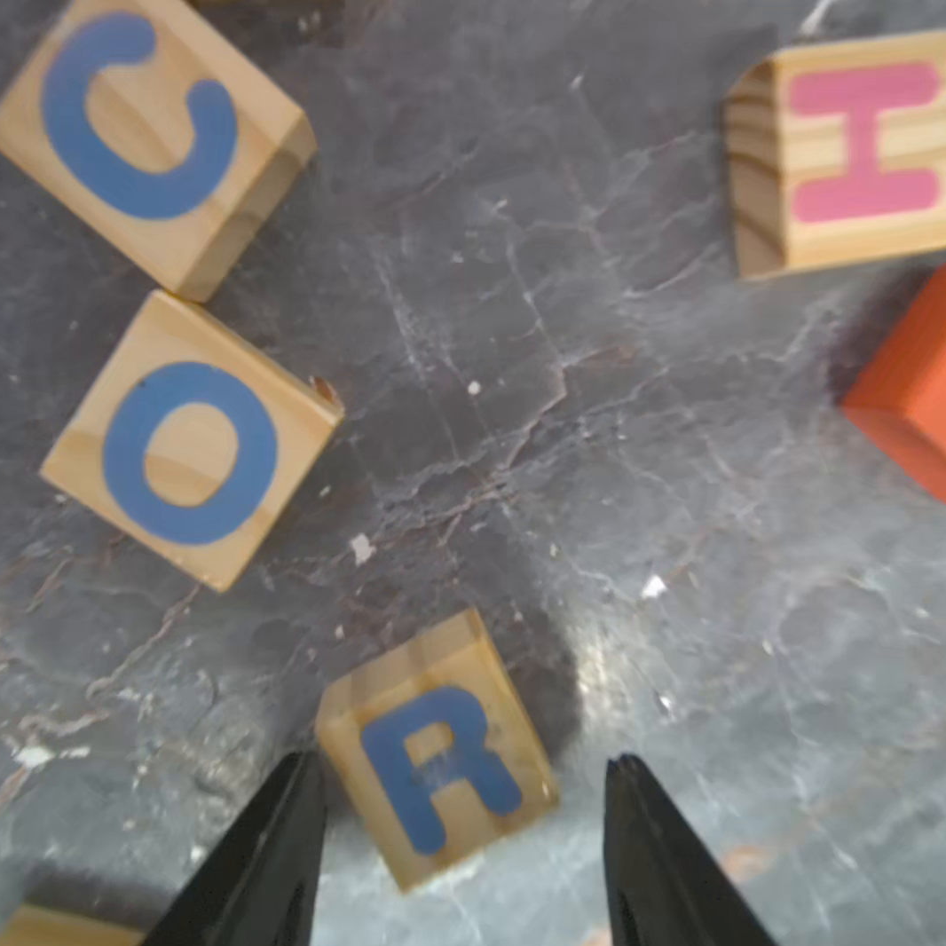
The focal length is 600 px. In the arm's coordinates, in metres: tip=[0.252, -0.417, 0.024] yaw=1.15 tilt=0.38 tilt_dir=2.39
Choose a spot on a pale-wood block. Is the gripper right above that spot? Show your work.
Pale-wood block: pixel (198, 433)
Where the gripper would land: (458, 790)
Error right in the picture ≈ -0.036 m
Error up in the picture ≈ 0.054 m
Picture right, in the arm's axes = (cos(yaw), sin(yaw)) = (cos(1.15), sin(1.15)) = (0.408, 0.913)
Picture up, in the arm's axes = (-sin(yaw), cos(yaw)) = (-0.913, 0.408)
Move = error right * picture right + error up * picture up = -0.036 * (0.408, 0.913) + 0.054 * (-0.913, 0.408) = (-0.064, -0.011) m
Target = tip + move = (0.252, -0.417) + (-0.064, -0.011) = (0.188, -0.428) m
Distance to move = sqrt((-0.064)^2 + (-0.011)^2) = 0.065 m
Lined up (within 0.02 m)? 0.065 >= 0.02, so no
